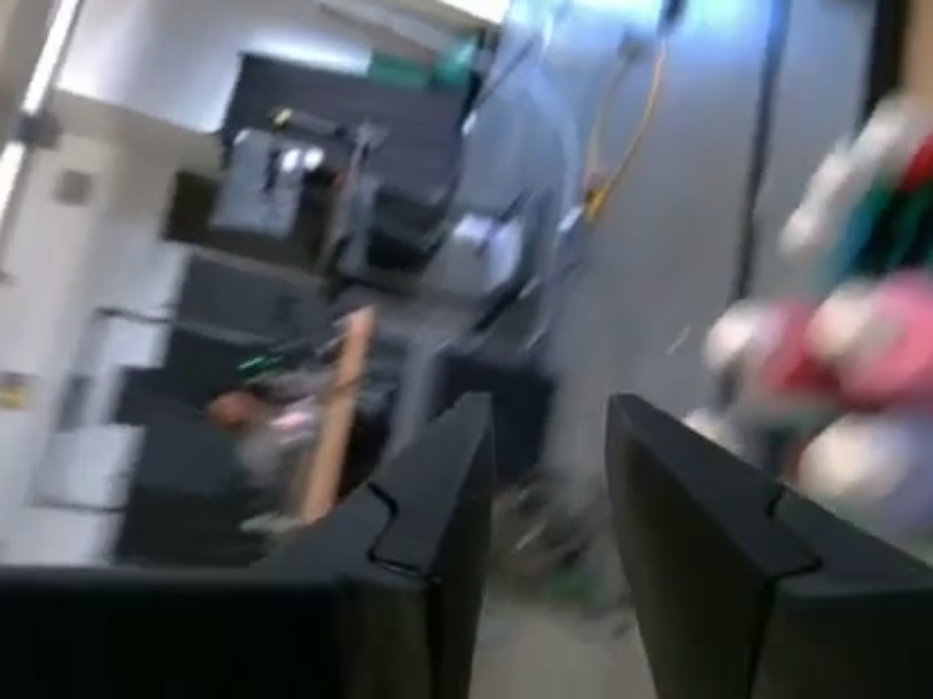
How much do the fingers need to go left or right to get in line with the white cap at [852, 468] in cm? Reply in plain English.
Something like 14.0 cm right.

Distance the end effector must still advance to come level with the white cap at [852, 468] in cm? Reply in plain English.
About 15.7 cm.

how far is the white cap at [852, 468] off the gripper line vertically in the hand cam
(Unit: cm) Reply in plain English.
Move 11.0 cm down.

